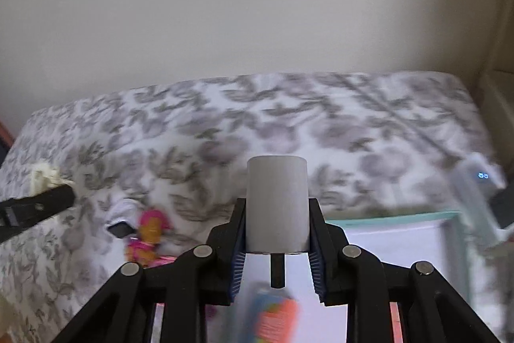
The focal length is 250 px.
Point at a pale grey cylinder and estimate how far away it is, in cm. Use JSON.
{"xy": [277, 179], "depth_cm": 9.9}
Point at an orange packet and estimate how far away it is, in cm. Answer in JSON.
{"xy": [273, 326], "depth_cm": 16.6}
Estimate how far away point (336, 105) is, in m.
0.34
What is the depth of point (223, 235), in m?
0.09
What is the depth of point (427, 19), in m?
0.31
